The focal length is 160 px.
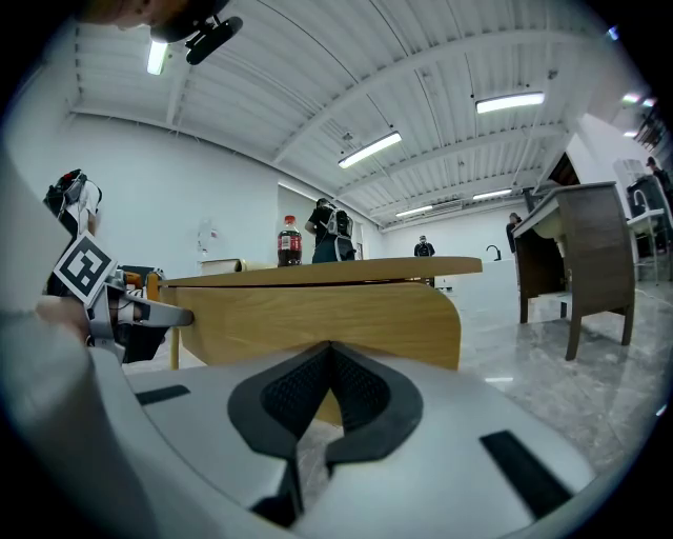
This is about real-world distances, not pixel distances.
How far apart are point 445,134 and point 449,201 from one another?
8.899 ft

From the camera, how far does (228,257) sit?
2095 millimetres

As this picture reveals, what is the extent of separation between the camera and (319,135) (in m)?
2.29

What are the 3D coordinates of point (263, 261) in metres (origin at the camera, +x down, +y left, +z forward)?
(-0.097, 1.198, 2.535)

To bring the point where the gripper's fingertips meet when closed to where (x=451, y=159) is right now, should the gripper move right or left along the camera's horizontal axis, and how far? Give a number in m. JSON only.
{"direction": "right", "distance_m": 2.618}

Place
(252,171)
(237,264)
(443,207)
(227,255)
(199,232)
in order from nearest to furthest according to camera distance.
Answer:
1. (237,264)
2. (199,232)
3. (227,255)
4. (252,171)
5. (443,207)

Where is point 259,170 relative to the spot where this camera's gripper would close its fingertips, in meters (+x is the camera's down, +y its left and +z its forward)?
(-1.907, 1.433, 2.484)

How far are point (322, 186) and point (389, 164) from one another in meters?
1.66

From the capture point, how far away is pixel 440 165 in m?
2.96

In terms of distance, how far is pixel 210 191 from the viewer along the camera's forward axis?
1.92 metres

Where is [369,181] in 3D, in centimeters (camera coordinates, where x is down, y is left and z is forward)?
(-203.8, -82.4, 347.3)

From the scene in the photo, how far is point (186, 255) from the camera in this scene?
1.64 meters

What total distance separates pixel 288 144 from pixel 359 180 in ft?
6.49

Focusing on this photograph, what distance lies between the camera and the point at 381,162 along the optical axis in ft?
9.96

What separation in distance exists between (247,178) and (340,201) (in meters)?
2.71

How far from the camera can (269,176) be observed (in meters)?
2.77

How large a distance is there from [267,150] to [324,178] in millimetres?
1480

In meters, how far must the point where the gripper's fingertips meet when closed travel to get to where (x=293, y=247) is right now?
0.29

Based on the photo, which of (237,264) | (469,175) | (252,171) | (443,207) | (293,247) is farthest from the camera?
(443,207)

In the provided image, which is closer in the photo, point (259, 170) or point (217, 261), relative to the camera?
point (217, 261)

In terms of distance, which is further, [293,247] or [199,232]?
[199,232]

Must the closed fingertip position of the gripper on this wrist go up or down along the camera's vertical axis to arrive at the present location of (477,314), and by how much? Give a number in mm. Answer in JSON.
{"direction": "down", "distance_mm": 466}

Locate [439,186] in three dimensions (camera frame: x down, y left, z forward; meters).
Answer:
(-2.304, -2.975, 3.798)

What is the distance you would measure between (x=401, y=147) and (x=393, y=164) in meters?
0.51

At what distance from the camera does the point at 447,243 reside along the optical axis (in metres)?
4.56

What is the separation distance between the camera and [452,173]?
123.34 inches
